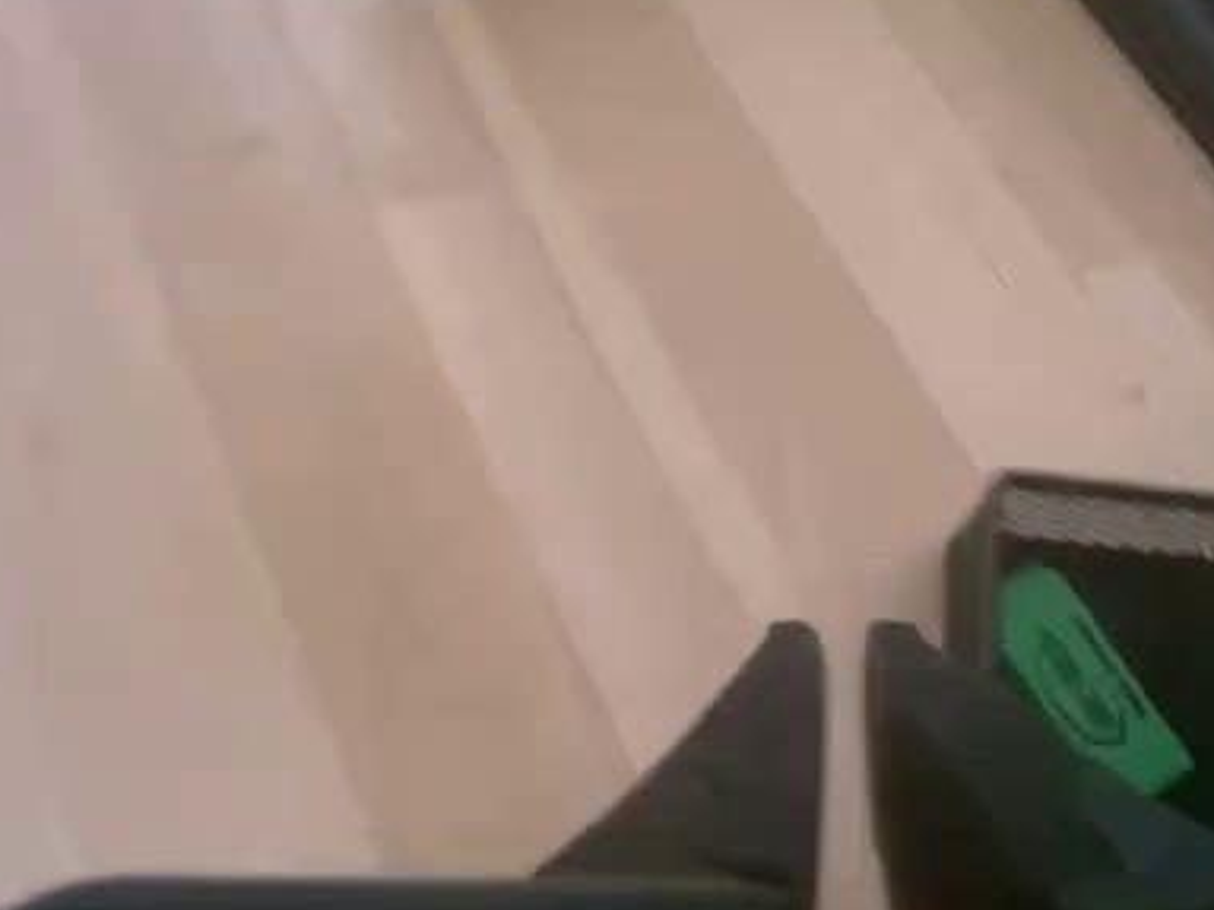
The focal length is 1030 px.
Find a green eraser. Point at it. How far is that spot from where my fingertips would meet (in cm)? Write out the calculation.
Where the fingertips would meet: at (834, 697), depth ≈ 10.9 cm
Green eraser: at (1066, 667), depth ≈ 19.5 cm
Forward = object depth - fingertip depth = 19.5 - 10.9 = 8.6 cm
Right of the fingertips ≈ 5.3 cm
Down from the fingertips ≈ 0.9 cm
Distance = sqrt(forward^2 + right^2 + down^2) = sqrt(8.6^2 + 5.3^2 + 0.9^2) = 10.1 cm
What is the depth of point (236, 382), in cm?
21.9
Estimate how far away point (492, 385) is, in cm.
22.2
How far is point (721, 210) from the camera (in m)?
0.242
